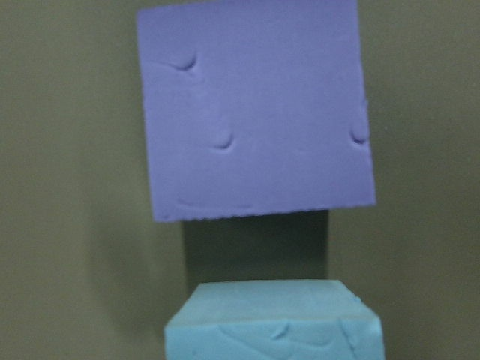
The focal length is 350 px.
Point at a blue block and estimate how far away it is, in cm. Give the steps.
Pixel: (272, 319)
Opposite edges: (171, 319), (379, 319)
Size in the image = 379 - 171 = 208 px
Actual size ≈ 5.9 cm
Depth = focal length * actual size / size in the image = 350 * 5.9 / 208 = 9.9 cm
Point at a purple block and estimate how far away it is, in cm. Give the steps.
Pixel: (256, 103)
Opposite edges: (145, 115), (364, 96)
Size in the image = sqrt((364 - 145)^2 + (115 - 96)^2) = 220 px
Actual size ≈ 6.1 cm
Depth = focal length * actual size / size in the image = 350 * 6.1 / 220 = 9.7 cm
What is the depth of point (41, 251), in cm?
16.2
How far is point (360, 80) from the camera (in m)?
0.094
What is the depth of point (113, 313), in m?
0.161
